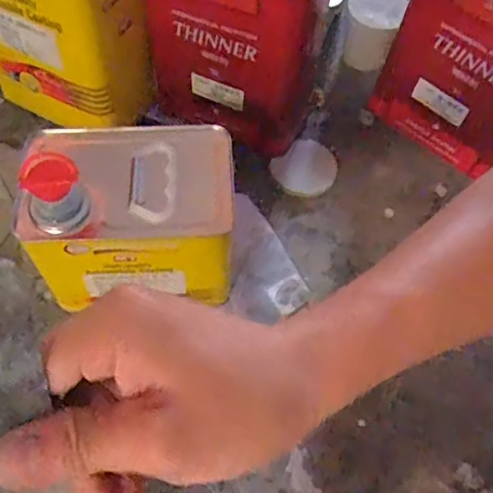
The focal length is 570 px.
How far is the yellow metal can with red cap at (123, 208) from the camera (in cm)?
52.8
